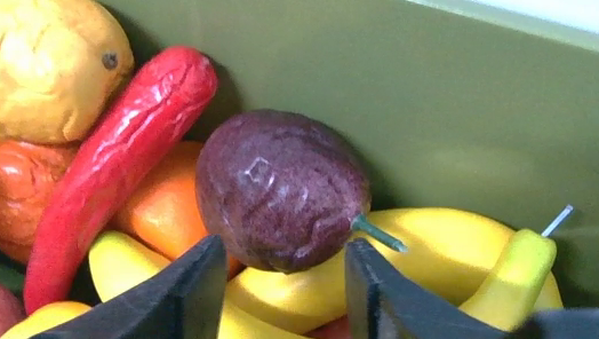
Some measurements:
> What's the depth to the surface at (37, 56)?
about 15.3 cm
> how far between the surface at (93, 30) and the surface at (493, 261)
about 15.0 cm
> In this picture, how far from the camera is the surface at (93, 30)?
about 16.5 cm
